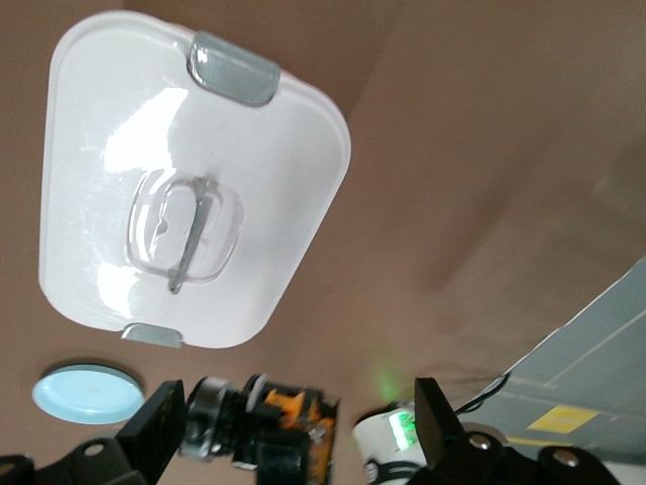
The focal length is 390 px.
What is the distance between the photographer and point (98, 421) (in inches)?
30.58

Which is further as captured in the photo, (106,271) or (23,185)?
(23,185)

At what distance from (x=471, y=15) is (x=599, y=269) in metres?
0.537

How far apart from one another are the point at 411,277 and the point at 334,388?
1.118 feet

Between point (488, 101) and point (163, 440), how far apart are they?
19.88 inches

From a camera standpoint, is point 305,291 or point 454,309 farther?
point 454,309

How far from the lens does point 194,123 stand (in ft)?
1.006

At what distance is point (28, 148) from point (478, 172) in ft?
1.877

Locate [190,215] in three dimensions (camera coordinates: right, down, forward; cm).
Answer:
(-12.4, -2.6, 35.8)

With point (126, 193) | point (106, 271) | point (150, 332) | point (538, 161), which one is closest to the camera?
point (126, 193)

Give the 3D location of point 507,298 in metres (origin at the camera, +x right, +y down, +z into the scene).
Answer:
(0.342, 0.102, 0.730)

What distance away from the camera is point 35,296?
58.7cm

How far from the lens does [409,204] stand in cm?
57.4

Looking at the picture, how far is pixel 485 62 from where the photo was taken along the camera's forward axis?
0.458m

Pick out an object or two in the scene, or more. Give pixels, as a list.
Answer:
- yellow marking [565,417]

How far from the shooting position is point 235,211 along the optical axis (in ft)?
1.189

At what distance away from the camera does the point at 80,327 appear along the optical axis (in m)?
0.640

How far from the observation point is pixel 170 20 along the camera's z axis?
39.2 centimetres
